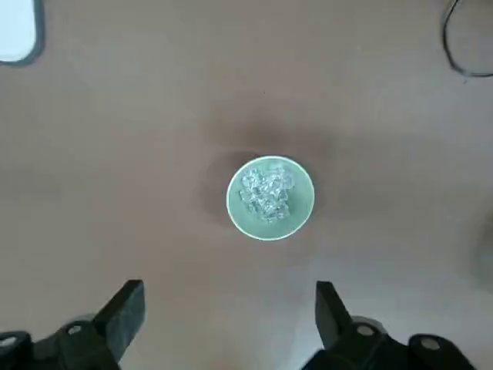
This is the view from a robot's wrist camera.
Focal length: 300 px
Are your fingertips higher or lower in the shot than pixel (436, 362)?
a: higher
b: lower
a
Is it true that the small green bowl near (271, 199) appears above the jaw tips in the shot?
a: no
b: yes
b
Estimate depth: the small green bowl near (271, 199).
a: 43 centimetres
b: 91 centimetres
a
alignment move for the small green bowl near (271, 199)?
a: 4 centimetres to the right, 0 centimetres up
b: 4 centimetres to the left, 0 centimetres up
a
